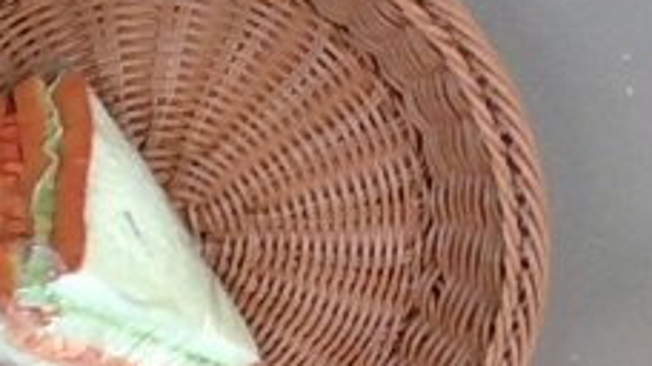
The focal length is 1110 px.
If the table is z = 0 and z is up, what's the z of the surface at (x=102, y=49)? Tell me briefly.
Its height is 1.5 centimeters.
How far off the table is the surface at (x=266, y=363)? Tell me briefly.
It's 1.6 centimeters up.
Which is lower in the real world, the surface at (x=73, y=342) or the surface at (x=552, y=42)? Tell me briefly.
It's the surface at (x=552, y=42).
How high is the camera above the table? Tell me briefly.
The camera is at 44.0 centimeters.
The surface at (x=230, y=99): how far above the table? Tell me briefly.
Its height is 1.7 centimeters.
